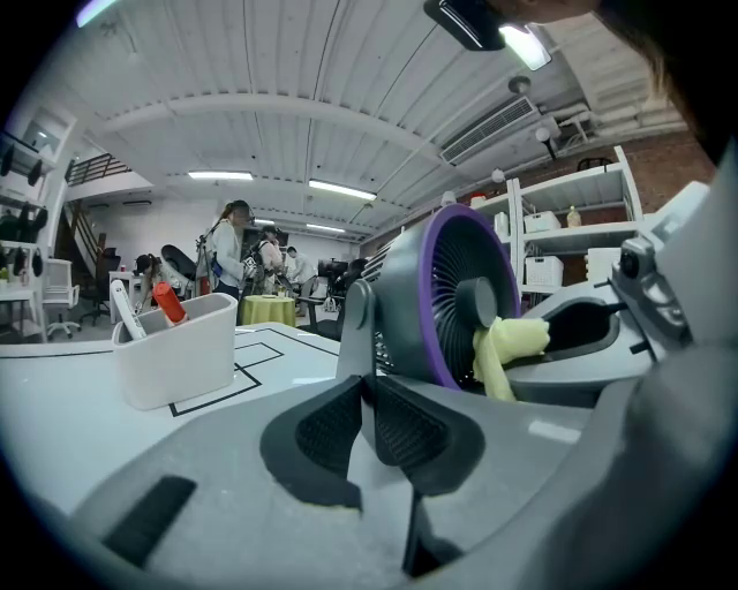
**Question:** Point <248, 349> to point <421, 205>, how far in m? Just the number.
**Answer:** 4.37

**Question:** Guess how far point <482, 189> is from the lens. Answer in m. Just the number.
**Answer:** 2.16

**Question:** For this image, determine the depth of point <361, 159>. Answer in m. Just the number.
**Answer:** 2.48

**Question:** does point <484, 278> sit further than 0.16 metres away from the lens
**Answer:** No.

